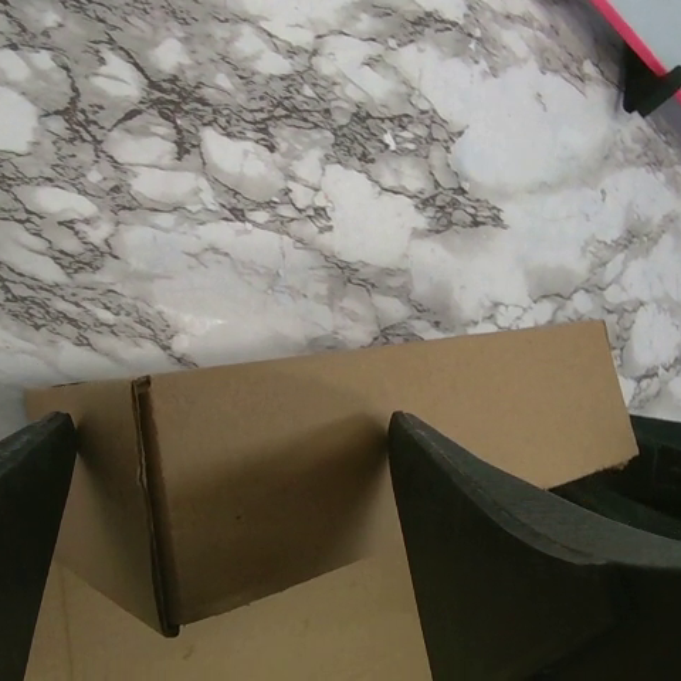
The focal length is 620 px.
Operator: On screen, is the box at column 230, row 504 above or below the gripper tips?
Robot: below
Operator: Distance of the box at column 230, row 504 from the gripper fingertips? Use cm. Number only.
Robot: 2.5
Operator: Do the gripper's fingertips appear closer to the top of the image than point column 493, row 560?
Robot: yes
